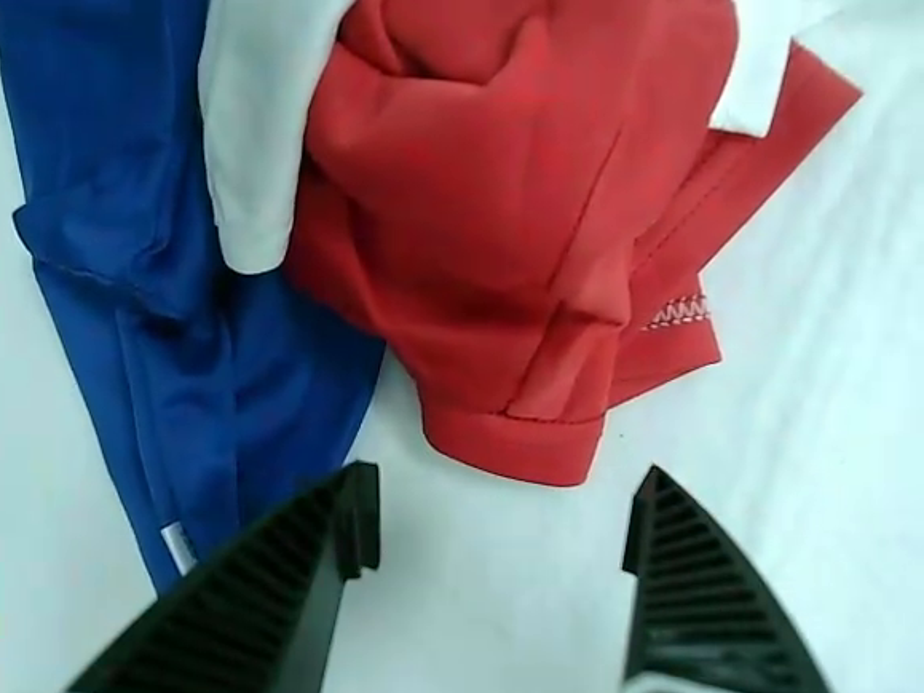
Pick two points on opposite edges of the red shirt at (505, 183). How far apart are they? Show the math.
Actual size ≈ 9.9 cm
Edge pixels: (320, 85), (699, 286)
Apparent size = √((699 - 320)² + (286 - 85)²) = 429 px
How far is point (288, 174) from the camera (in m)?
0.158
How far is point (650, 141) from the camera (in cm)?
12.7
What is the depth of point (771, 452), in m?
0.179
